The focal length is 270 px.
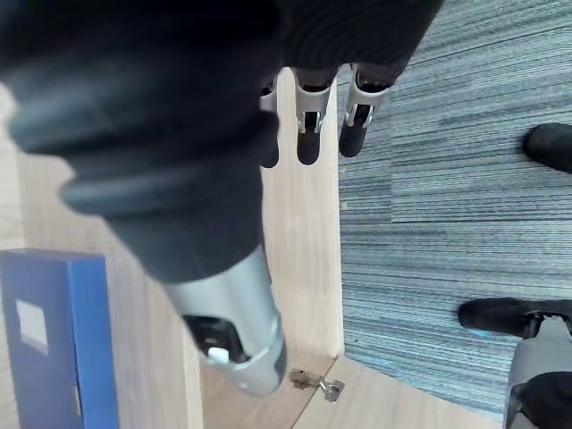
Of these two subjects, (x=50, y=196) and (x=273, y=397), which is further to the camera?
(x=273, y=397)

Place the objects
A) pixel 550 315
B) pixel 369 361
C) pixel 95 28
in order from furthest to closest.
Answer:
pixel 369 361 → pixel 550 315 → pixel 95 28

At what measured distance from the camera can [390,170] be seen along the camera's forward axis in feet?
1.903

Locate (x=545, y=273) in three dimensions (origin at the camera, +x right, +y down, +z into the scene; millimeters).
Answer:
(465, 85, 463)

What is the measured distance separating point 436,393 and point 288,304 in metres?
0.361

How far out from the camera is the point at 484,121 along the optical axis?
48.9 cm

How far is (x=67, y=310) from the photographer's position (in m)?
0.299

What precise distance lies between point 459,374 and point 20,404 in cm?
77.4

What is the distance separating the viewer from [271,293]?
0.247ft

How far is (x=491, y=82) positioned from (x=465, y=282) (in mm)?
370

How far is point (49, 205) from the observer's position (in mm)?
380

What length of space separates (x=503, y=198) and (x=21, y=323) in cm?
78.5

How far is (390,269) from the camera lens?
23.51 inches

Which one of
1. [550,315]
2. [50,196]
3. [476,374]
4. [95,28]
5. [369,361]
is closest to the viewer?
[95,28]

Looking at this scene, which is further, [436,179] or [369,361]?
[369,361]

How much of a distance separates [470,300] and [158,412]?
555 mm

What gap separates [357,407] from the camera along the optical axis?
18.50 inches

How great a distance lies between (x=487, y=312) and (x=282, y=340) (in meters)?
0.574

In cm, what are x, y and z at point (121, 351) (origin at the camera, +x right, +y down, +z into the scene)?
(-18.5, 15.1, 32.2)

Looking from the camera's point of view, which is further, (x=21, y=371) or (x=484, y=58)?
(x=484, y=58)

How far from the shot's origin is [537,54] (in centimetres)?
44.2

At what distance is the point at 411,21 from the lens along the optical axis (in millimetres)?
63

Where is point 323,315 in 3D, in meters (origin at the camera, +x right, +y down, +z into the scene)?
(0.105, 0.207, 0.614)
